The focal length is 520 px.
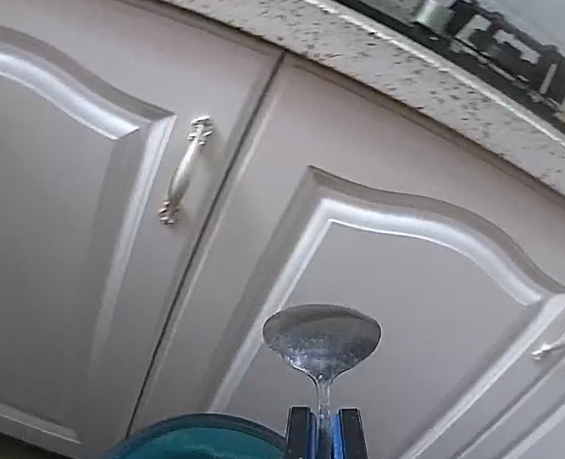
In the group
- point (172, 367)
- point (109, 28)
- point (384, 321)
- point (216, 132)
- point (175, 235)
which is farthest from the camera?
point (172, 367)

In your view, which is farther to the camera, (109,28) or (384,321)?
(384,321)

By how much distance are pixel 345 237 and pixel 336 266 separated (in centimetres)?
3.4

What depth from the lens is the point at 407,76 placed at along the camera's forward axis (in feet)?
1.24

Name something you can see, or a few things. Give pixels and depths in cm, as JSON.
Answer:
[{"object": "metal spoon", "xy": [321, 335], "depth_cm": 13.3}]

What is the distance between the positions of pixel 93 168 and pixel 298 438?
15.76 inches

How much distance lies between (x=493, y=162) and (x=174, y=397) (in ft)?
1.50

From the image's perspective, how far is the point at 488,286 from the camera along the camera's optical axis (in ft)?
1.67

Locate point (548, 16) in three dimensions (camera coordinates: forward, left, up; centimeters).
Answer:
(85.7, -49.7, 42.9)

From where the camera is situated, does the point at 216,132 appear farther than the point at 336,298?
No

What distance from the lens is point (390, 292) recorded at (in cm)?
51.6

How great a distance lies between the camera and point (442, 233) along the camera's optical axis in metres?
0.48

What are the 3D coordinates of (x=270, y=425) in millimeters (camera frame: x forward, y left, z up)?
(639, 17, -251)

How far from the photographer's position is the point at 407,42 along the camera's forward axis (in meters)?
0.39

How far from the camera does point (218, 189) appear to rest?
0.46 meters

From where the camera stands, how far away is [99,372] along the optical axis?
59.3 centimetres

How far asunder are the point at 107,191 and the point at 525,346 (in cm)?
48.6

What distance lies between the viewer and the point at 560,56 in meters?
0.59
